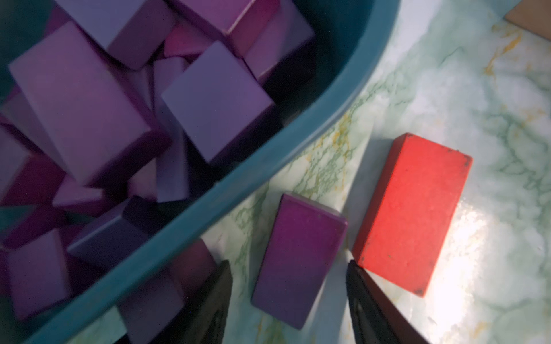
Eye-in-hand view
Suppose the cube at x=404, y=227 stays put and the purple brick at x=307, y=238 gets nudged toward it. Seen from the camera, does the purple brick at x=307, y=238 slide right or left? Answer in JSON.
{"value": "right"}

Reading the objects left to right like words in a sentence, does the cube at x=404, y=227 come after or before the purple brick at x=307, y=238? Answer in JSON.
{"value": "after"}

